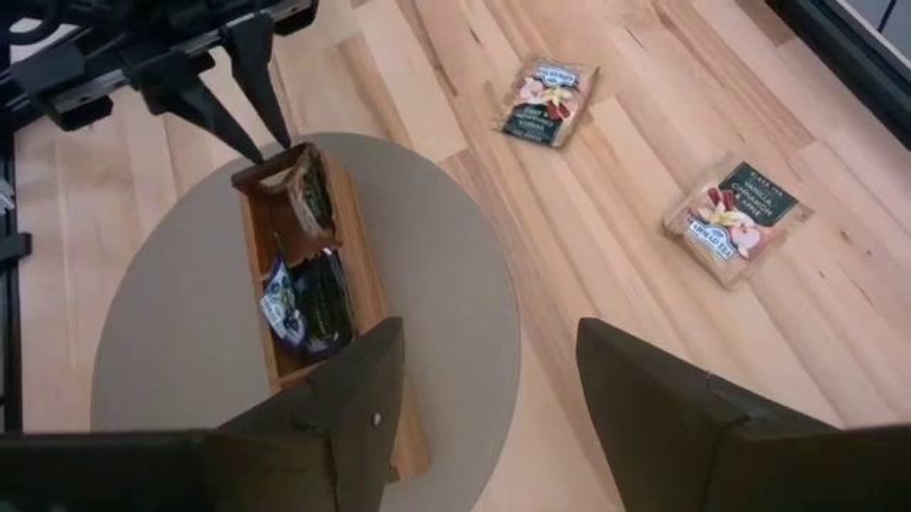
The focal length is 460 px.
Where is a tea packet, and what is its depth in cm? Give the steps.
Position in the image: (548, 94)
Opposite edges: (514, 83), (580, 114)
Span in the image = √((580 − 514)² + (114 − 83)²) = 73 px
Actual span ≈ 6.2 cm
Depth = focal length × actual span ÷ span in the image = 460 × 6.2 ÷ 73 = 39.1 cm
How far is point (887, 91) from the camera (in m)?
0.30
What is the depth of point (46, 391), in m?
0.42
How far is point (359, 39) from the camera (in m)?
0.45
